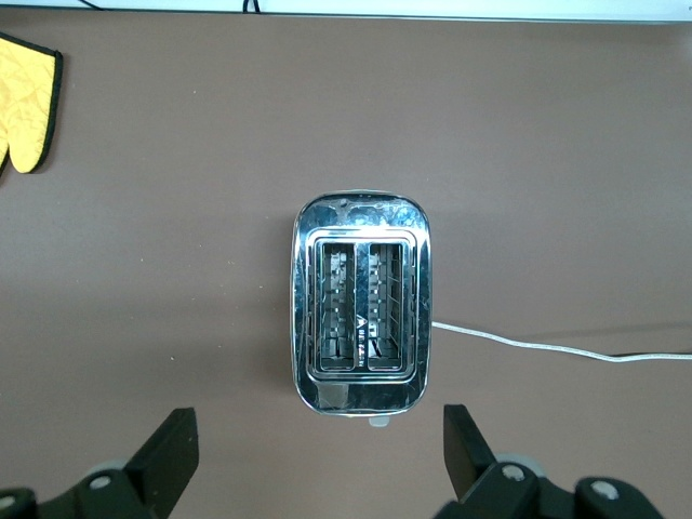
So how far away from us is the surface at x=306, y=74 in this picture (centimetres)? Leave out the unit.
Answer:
62.6
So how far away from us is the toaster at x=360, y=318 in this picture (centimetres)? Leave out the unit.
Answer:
45.8
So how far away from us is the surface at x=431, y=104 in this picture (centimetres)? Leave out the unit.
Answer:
63.3
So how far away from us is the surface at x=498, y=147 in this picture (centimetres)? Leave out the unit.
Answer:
63.8
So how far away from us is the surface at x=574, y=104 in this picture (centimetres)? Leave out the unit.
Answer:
64.0
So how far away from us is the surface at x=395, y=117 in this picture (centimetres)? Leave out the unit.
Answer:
63.2
